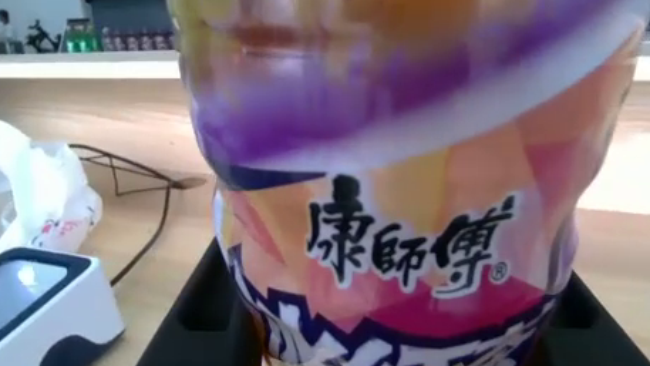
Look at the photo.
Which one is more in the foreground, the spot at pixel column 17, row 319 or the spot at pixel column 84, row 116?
spot at pixel column 17, row 319
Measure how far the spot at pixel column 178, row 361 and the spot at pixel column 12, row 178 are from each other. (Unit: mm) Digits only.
539
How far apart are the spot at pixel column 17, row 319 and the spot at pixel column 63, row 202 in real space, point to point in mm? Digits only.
228
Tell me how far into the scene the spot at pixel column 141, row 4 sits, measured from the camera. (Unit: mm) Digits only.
2197
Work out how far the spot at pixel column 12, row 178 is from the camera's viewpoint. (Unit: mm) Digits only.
511
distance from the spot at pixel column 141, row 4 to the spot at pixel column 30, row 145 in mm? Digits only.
1913
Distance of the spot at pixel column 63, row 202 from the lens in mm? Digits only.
497
